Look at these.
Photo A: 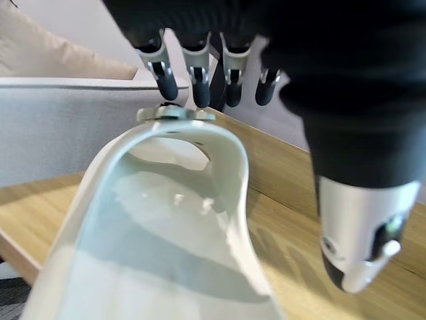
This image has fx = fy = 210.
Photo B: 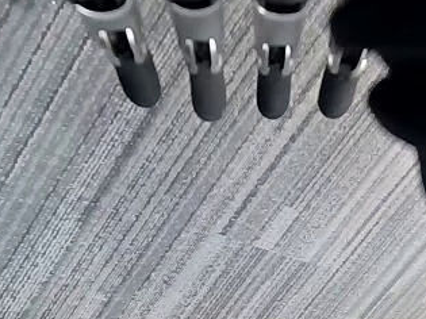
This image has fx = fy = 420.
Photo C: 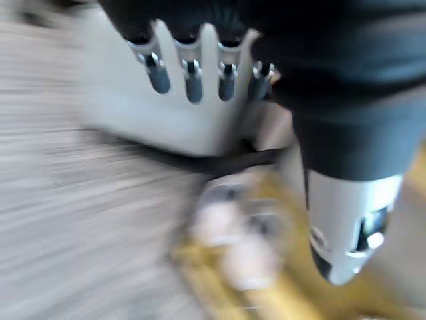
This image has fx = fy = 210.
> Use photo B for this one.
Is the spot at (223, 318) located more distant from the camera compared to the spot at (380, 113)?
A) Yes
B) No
A
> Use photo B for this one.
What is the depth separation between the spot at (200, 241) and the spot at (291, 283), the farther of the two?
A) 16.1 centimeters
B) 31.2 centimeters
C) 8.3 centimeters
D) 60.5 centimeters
A
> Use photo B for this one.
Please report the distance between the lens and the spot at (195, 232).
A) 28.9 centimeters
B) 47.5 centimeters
B
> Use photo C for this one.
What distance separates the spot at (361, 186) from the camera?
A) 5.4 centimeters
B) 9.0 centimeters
B
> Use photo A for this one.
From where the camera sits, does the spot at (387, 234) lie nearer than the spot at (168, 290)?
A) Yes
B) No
A
